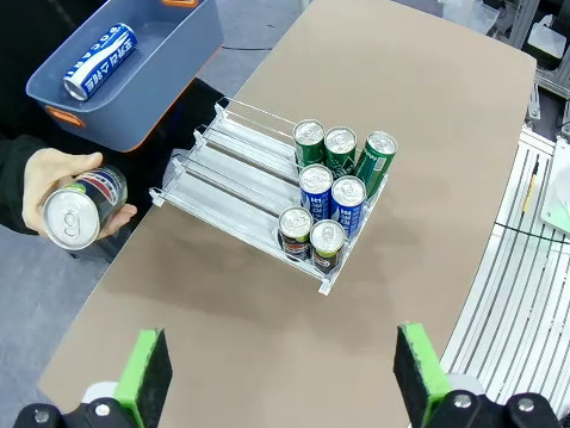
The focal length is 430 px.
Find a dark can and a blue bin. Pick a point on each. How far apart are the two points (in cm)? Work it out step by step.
Dark can: at (327, 234), depth ≈ 62.2 cm
Blue bin: at (179, 33), depth ≈ 55.4 cm
Offset across the image ≈ 35.0 cm
Depth offset = 62.2 − 55.4 = 6.8 cm
Straight-line distance = √(offset across the image² + depth offset²) = √(35.0² + 6.8²) = 35.7 cm
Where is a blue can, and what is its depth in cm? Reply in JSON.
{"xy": [112, 48], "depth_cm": 61.1}
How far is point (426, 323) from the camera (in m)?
0.670
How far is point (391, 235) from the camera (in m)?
0.745
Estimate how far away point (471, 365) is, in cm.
74.6
